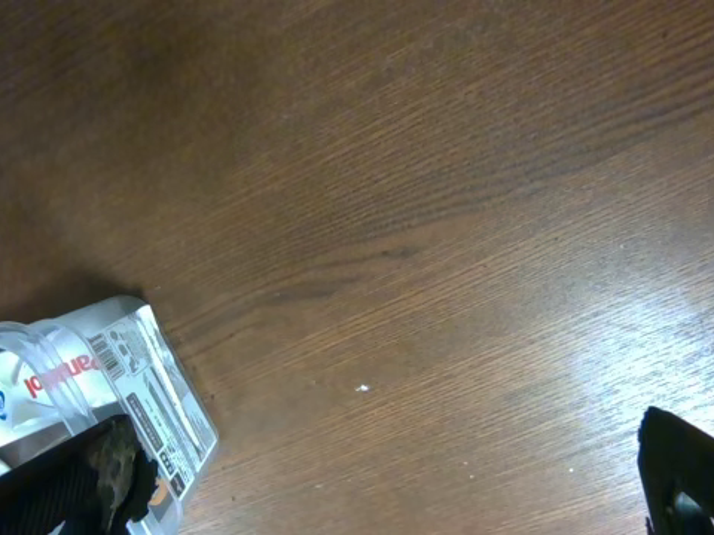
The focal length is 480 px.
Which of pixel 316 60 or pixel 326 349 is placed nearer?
pixel 316 60

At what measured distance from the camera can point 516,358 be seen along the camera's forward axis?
0.274 metres

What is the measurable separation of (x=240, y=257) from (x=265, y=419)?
101 mm

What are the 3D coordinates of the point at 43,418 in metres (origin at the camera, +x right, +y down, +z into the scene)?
(-0.173, 0.083, 0.269)

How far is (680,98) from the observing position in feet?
0.782

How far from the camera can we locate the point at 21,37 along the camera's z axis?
0.263m

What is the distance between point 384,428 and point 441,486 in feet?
0.170

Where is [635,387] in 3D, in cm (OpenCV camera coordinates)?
(16.0, 6.9, 27.1)

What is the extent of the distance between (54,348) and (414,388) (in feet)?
0.645

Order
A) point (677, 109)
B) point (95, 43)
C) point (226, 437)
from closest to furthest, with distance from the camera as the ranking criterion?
point (677, 109) → point (95, 43) → point (226, 437)

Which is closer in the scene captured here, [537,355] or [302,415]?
[537,355]

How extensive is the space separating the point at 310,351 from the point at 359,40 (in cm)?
17.2

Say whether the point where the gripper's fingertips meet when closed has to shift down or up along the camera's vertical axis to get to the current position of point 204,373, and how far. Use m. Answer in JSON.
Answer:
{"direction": "down", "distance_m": 0.030}

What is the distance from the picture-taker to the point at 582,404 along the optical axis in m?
0.276

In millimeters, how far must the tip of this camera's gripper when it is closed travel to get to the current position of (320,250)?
183

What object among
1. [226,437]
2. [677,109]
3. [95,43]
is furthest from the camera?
[226,437]

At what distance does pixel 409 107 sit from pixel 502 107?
4.8 cm

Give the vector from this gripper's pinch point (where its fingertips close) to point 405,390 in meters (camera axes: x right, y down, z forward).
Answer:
(0.026, 0.038, 0.189)

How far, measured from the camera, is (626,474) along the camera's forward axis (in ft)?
0.925

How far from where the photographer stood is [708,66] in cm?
23.4

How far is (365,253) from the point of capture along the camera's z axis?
26.9 cm

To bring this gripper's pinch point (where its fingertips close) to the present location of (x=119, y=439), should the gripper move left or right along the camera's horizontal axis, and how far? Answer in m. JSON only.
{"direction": "left", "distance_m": 0.045}

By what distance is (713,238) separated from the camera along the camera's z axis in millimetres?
250

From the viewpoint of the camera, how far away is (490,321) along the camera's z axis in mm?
271

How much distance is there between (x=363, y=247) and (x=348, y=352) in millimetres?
63

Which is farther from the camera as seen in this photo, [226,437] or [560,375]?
[226,437]

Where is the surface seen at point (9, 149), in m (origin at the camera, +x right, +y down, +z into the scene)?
(-0.196, -0.067, 0.276)
